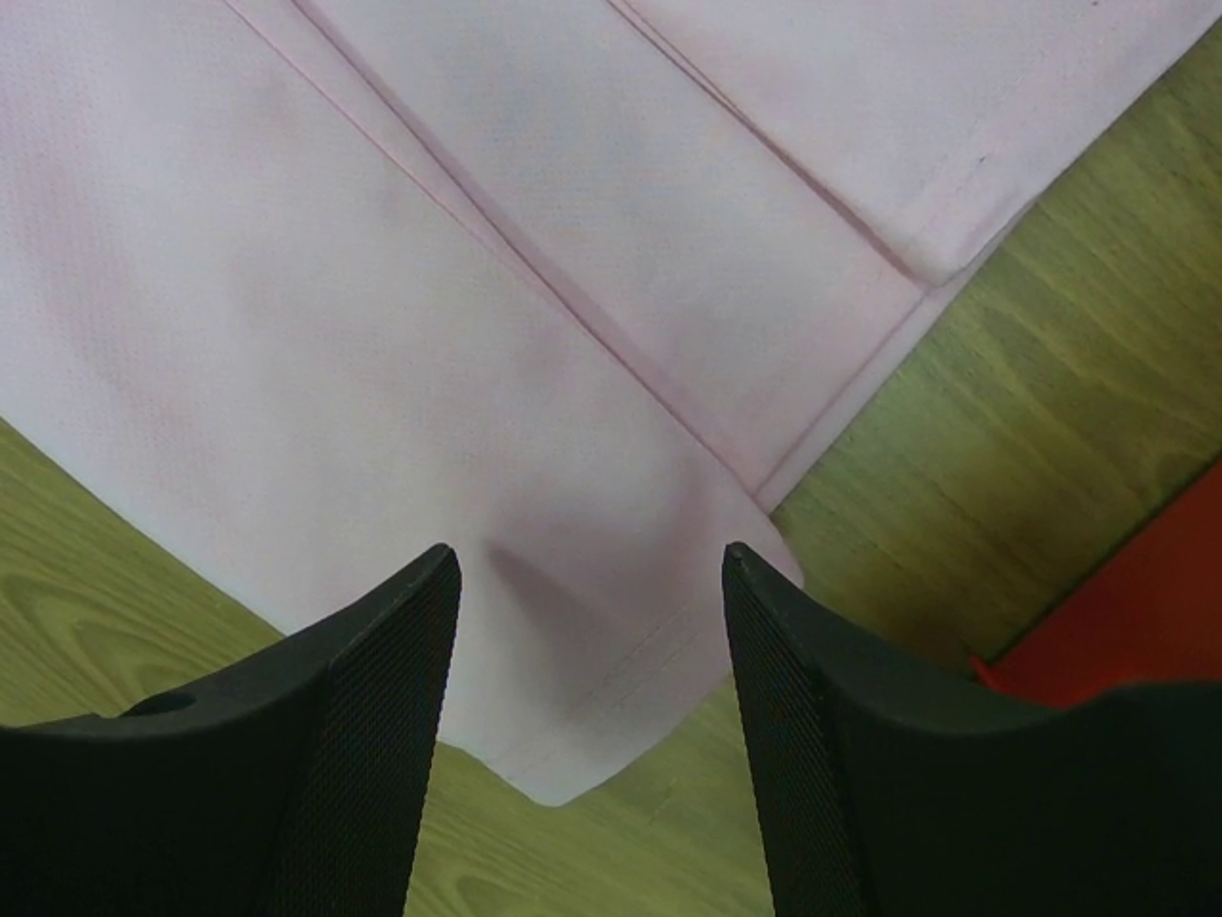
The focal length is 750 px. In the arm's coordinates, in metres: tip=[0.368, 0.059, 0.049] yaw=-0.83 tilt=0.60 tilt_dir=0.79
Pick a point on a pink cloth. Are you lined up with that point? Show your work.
Pink cloth: at (375, 281)
Going straight down, the gripper lands at: (593, 515)
Gap right in the image ≈ -0.046 m
Gap up in the image ≈ 0.053 m
Image right, in the arm's axes = (cos(yaw), sin(yaw)) = (cos(-0.83), sin(-0.83)) = (0.675, -0.738)
Image up, in the arm's axes = (-sin(yaw), cos(yaw)) = (0.738, 0.675)
Move = gap right × image right + gap up × image up = -0.046 × (0.675, -0.738) + 0.053 × (0.738, 0.675) = (0.008, 0.070) m
Goal = tip + move = (0.368, 0.059) + (0.008, 0.070) = (0.376, 0.129) m
Distance to move = √(0.008² + 0.070²) = 0.070 m
Lined up (within 0.02 m)? 0.070 ≥ 0.02, so no
